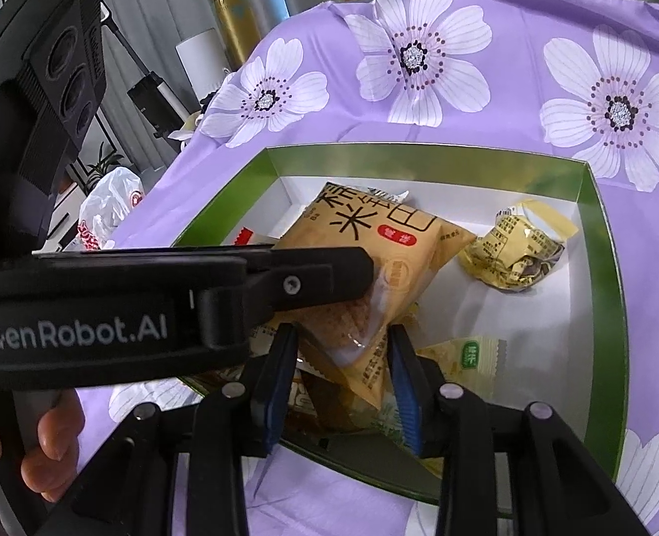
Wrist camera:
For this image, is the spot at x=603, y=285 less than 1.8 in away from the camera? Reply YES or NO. NO.
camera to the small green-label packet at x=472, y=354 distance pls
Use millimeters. About 131 mm.
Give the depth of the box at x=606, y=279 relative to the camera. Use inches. About 3.9 in.
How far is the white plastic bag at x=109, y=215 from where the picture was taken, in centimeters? About 63.3 cm.
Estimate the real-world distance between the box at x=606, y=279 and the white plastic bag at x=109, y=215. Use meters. About 0.895 m.
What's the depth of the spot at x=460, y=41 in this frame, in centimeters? About 29.1 cm.
